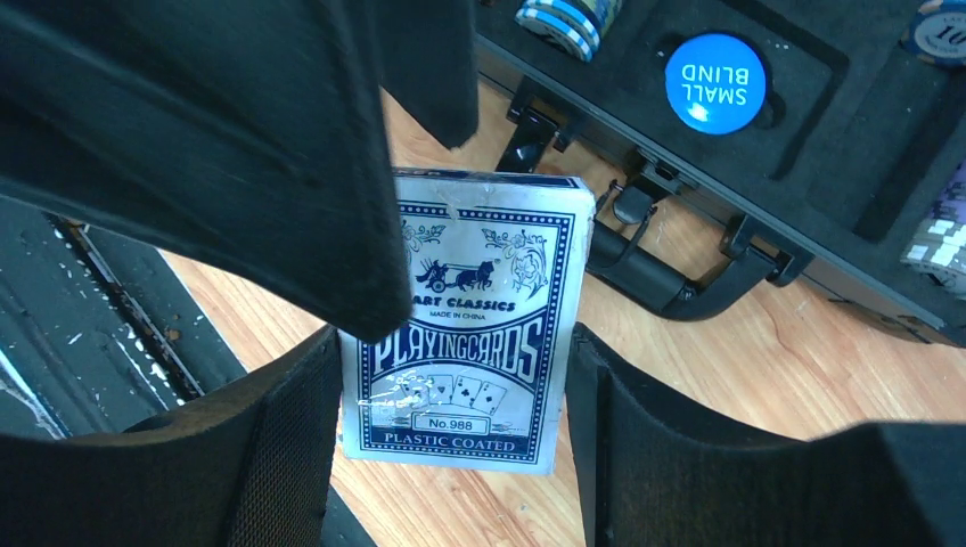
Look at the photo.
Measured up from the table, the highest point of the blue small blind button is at 3.8 cm.
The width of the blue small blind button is 4.9 cm.
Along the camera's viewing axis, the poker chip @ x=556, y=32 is 21.2 cm out.
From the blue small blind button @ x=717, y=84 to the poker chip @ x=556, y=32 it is 8.8 cm.
